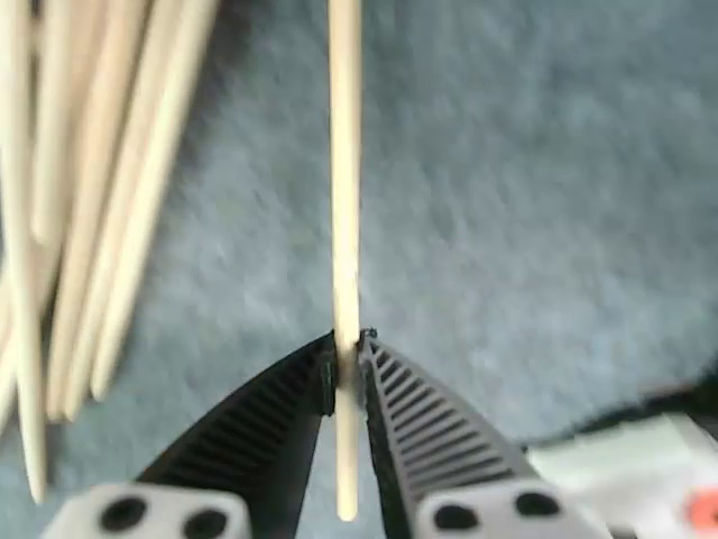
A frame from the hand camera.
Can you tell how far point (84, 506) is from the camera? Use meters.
Approx. 0.071 m.

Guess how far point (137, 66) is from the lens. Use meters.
Approx. 0.103 m.

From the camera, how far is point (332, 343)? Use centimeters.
Approx. 12.9 cm.

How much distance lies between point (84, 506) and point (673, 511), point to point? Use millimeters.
Approx. 179 mm.

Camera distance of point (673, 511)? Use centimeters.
Approx. 16.8 cm.

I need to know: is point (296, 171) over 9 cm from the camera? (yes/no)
Yes.

